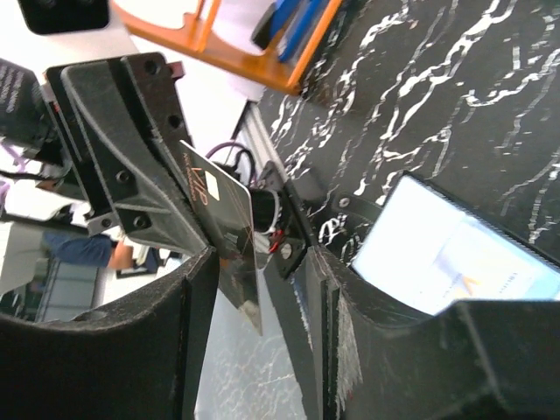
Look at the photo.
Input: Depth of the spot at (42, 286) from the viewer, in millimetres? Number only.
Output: 2283
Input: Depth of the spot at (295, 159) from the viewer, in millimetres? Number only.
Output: 488
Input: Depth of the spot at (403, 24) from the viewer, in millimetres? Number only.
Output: 340
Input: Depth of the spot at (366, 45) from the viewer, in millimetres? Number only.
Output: 388
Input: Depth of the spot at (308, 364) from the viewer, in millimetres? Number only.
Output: 374
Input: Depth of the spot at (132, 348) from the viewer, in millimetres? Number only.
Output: 63
